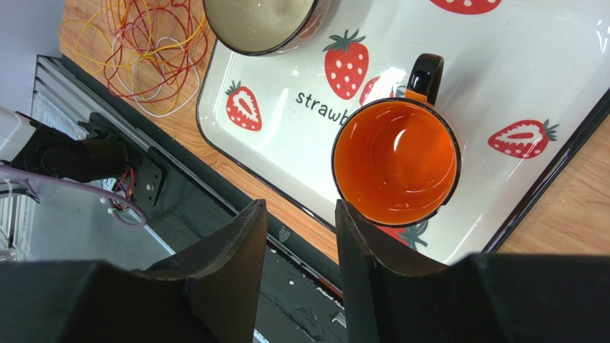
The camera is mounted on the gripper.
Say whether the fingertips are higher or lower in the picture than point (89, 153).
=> lower
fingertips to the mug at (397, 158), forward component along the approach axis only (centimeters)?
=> 10.8cm
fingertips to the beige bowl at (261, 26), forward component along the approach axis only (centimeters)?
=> 22.9cm
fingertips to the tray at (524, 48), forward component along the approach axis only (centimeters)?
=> 13.9cm
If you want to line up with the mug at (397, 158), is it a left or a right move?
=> right
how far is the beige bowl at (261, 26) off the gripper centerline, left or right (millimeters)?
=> left by 40mm
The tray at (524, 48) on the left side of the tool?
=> no
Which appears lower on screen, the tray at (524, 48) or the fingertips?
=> the fingertips
